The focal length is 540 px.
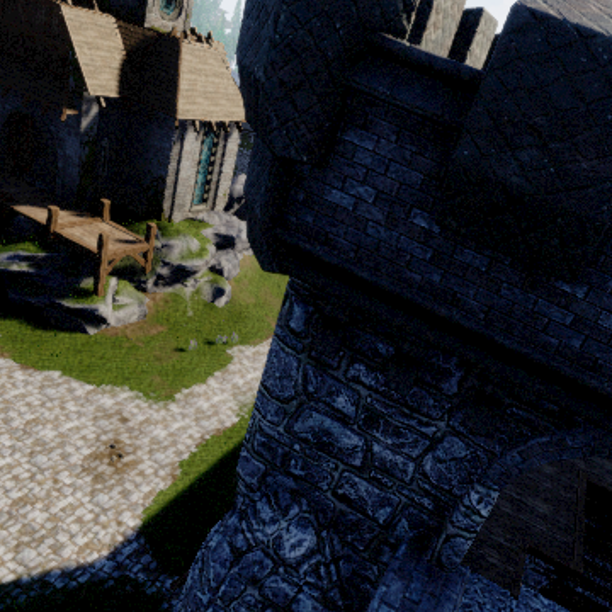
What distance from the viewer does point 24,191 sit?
30.8 m

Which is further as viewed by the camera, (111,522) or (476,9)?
(111,522)

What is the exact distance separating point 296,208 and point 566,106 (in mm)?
2859

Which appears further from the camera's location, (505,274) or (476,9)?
(476,9)

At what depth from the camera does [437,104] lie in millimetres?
4900

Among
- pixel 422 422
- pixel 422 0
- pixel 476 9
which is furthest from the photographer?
pixel 476 9

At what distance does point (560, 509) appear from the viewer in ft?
34.7

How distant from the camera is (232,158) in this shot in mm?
34941

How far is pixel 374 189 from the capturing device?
545 cm

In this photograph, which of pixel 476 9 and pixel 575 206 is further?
pixel 476 9

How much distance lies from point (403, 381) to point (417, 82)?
10.4 feet

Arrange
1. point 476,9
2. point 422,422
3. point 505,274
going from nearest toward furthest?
point 505,274
point 422,422
point 476,9

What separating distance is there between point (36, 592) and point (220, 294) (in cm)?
1869

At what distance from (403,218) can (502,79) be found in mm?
1603

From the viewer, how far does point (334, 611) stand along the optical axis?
7883 millimetres

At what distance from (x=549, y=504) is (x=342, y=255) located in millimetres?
8281

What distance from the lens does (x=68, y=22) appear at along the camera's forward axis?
90.4 ft

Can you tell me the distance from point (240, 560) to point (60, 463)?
49.1 ft

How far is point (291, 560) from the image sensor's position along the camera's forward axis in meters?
7.57

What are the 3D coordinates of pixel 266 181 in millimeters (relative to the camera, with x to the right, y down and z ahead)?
(-367, -1262, 5821)

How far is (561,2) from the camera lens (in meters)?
4.12

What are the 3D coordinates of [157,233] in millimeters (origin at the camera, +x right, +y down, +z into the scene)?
(-7645, -3707, 30793)

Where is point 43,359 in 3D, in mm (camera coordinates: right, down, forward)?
(-11194, 2461, 25523)
